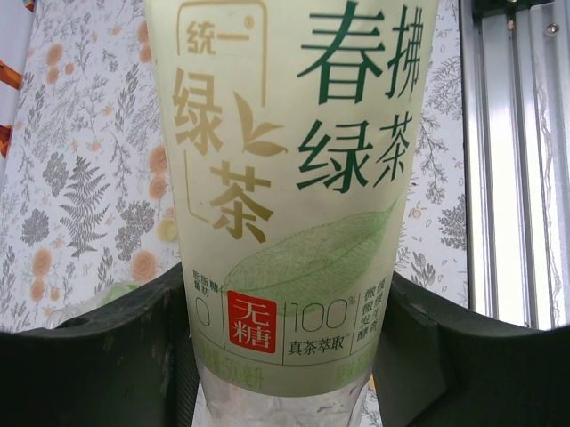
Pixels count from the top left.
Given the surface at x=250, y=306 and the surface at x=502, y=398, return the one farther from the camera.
The surface at x=250, y=306, I'd say.
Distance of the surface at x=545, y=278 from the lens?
The depth is 304 mm.
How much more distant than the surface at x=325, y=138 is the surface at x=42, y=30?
561 mm, approximately.
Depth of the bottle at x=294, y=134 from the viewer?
The depth is 64 mm.
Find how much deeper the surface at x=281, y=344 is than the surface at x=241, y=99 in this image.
I'd say 23 mm.
